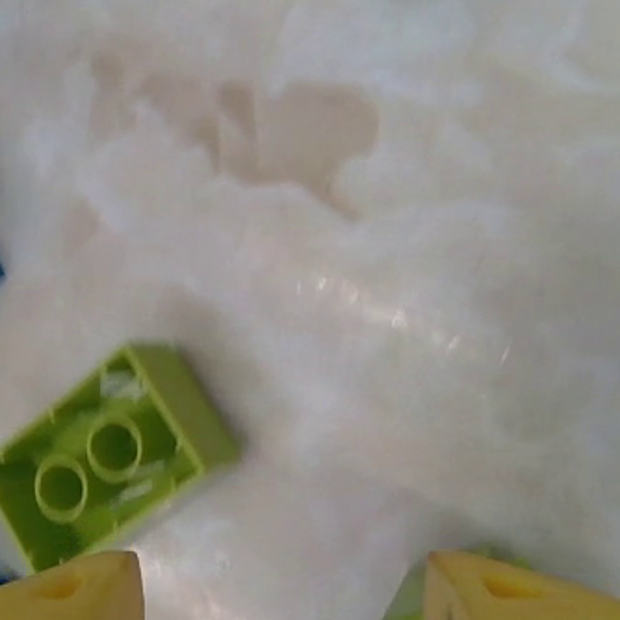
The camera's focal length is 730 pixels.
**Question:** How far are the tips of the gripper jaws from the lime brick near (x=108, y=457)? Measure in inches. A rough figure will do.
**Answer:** 3 inches

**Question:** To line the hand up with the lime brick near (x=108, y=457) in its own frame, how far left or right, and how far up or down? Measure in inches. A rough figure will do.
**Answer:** left 1 inch / down 1 inch

